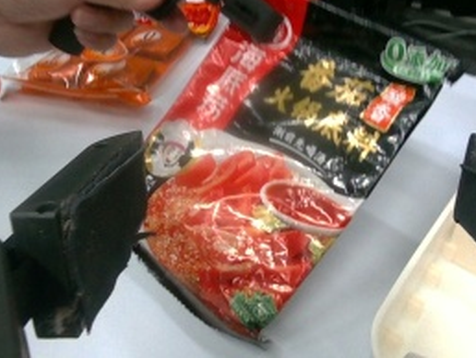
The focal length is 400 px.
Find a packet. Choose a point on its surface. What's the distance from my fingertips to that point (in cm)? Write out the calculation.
Where the fingertips would meet: pixel (292, 159), depth ≈ 11.2 cm
Packet: pixel (277, 139), depth ≈ 23.8 cm
Ahead = object depth - fingertip depth = 23.8 - 11.2 = 12.6 cm
Right of the fingertips ≈ 0.1 cm
Down from the fingertips ≈ -0.5 cm
Straight-line distance = sqrt(ahead^2 + right^2 + down^2) = sqrt(12.6^2 + 0.1^2 + (-0.5)^2) = 12.6 cm
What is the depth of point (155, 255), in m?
0.224
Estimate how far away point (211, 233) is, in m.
0.222
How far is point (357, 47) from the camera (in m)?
0.246
